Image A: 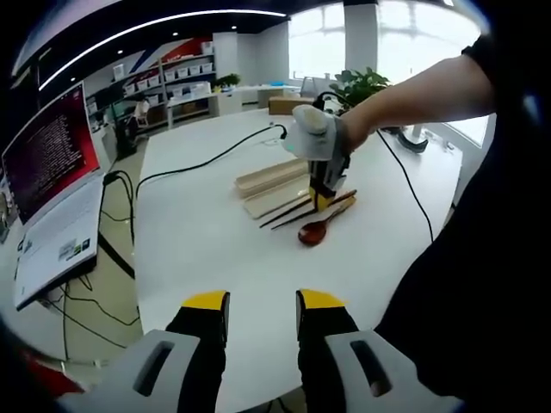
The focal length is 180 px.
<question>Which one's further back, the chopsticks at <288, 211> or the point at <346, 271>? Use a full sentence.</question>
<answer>From the camera's viewpoint, the farther of the chopsticks at <288, 211> and the point at <346, 271> is the chopsticks at <288, 211>.</answer>
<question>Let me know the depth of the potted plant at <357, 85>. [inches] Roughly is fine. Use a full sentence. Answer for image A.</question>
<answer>The estimated depth of the potted plant at <357, 85> from the camera is 31 inches.</answer>
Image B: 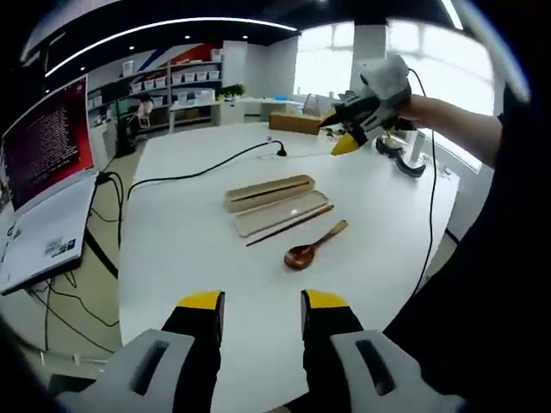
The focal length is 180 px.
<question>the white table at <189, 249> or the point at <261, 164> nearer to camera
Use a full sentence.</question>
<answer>In the depth comparison of the white table at <189, 249> and the point at <261, 164>, the closer one is the white table at <189, 249>.</answer>
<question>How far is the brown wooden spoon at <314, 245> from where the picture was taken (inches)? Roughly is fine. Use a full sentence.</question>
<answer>The brown wooden spoon at <314, 245> lies at roughly 12 inches from the camera.</answer>
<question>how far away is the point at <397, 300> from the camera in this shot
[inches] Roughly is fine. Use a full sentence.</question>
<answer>The z-distance from the camera to the point at <397, 300> is 9 inches.</answer>
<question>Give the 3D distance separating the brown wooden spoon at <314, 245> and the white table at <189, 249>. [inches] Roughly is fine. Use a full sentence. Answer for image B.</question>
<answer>The real-world distance between the brown wooden spoon at <314, 245> and the white table at <189, 249> is approximately 9 inches.</answer>
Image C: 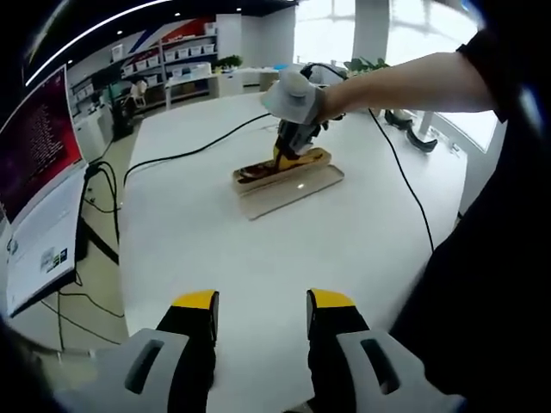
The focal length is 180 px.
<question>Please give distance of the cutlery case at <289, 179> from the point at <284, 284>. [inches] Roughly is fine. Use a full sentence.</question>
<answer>The vector from the cutlery case at <289, 179> to the point at <284, 284> has a length of 9 inches.</answer>
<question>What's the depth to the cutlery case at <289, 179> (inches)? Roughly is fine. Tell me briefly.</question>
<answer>The cutlery case at <289, 179> sits 15 inches from the camera.</answer>
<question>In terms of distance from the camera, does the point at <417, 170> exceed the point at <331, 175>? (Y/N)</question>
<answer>Y.</answer>
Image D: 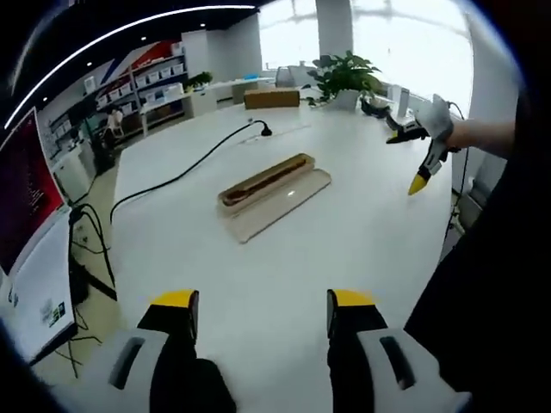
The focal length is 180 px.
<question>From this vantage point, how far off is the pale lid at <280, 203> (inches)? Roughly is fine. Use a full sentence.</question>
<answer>The range from the camera to the pale lid at <280, 203> is 13 inches.</answer>
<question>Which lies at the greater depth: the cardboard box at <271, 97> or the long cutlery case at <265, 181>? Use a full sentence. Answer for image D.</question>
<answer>Looking at the cardboard box at <271, 97> and the long cutlery case at <265, 181>, the one further back is the cardboard box.</answer>
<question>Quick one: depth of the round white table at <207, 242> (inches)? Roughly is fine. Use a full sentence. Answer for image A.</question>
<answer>Seen from the camera, the round white table at <207, 242> lies at a depth of 12 inches.</answer>
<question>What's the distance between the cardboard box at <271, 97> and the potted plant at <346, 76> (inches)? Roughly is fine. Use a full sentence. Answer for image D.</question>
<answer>In the real scene, the cardboard box at <271, 97> and the potted plant at <346, 76> are separated by 17 inches, point to point.</answer>
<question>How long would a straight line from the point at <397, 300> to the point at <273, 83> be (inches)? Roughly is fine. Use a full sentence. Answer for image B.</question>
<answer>The distance of the point at <397, 300> from the point at <273, 83> is about 222 inches.</answer>
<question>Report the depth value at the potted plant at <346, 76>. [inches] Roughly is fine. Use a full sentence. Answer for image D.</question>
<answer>As far as I can tell, the potted plant at <346, 76> is 29 inches from the camera.</answer>
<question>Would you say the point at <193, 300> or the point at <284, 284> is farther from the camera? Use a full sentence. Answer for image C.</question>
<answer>Of the point at <193, 300> and the point at <284, 284>, the more distant from the viewpoint is the point at <284, 284>.</answer>
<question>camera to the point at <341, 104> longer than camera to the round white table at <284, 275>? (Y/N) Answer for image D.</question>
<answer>Y.</answer>
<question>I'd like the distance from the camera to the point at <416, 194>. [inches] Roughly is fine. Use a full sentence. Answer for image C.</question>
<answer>The image puts the point at <416, 194> at a depth of 14 inches.</answer>
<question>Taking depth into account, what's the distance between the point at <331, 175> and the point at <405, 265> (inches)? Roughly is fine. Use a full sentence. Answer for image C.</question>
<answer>In the real scene, the point at <331, 175> and the point at <405, 265> are separated by 10 inches, point to point.</answer>
